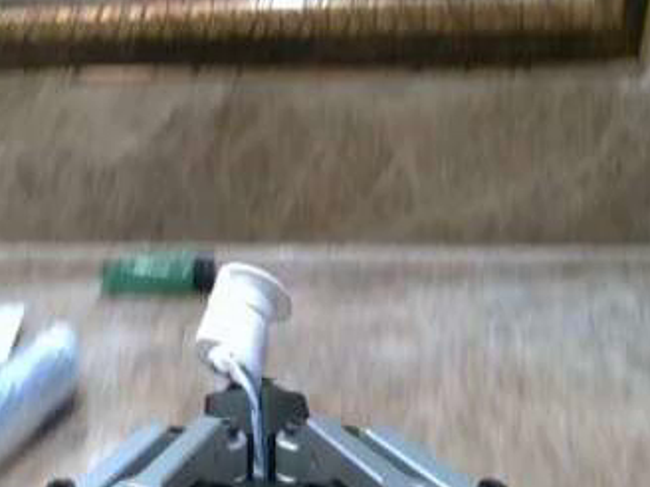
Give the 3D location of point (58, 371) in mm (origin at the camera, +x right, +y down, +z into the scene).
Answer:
(-173, 63, 400)

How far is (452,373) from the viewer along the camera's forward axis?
482 millimetres

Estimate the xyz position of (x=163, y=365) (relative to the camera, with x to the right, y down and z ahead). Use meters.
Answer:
(-0.120, 0.068, 0.466)

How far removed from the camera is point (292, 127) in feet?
1.89

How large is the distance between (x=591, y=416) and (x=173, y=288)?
0.31m

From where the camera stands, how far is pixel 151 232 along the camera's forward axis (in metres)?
0.59

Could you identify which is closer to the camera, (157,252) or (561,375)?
(561,375)

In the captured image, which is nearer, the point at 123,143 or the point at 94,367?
the point at 94,367

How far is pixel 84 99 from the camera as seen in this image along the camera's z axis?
0.55 meters

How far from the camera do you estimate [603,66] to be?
0.58 m

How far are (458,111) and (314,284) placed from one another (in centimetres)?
16.9

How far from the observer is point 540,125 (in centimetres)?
59.3

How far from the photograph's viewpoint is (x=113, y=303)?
52.6 cm

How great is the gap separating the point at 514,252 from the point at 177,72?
0.33 metres

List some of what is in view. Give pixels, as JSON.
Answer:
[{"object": "small white tube", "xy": [242, 315]}]

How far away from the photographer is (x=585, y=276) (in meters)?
0.60

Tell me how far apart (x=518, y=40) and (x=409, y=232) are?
15.4cm
